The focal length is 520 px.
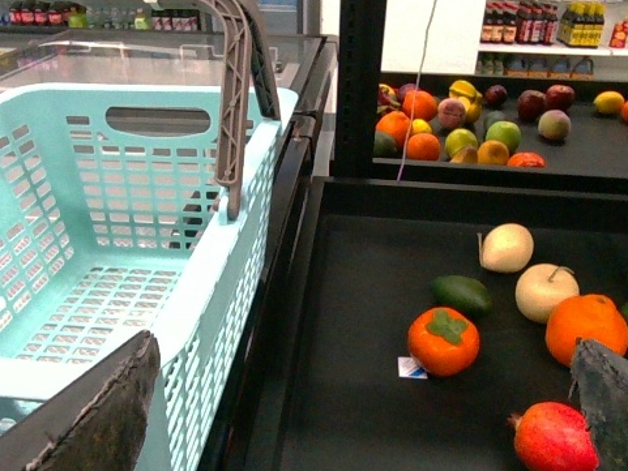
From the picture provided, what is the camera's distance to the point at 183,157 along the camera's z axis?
0.517 metres

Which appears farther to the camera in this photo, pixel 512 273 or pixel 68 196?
pixel 512 273

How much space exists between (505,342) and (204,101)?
49.6 centimetres

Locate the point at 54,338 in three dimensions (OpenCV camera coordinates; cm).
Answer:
(-23.5, 9.4, 47.0)

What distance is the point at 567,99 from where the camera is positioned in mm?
1589

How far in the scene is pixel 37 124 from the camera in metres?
0.500

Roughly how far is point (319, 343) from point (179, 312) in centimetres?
49.1

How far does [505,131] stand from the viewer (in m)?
1.287

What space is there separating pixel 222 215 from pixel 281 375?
0.330 meters

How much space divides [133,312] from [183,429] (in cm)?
26.3

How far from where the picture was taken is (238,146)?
0.272 m

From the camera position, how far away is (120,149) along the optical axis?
0.520m

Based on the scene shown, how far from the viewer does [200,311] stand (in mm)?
220

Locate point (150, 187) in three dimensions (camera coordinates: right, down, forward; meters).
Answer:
(-0.167, -0.049, 0.534)

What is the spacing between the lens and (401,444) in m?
0.560

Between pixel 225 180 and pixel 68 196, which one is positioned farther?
pixel 68 196

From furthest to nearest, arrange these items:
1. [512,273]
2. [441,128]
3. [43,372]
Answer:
[441,128] > [512,273] > [43,372]

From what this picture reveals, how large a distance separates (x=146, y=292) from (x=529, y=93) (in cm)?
139.3

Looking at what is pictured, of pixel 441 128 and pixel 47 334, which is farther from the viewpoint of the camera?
pixel 441 128

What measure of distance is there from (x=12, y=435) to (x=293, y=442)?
53.1 cm

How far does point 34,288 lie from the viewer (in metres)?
0.492

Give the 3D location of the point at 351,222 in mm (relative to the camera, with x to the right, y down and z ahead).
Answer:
(71, -24, 971)

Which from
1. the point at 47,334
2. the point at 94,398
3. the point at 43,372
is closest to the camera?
the point at 94,398
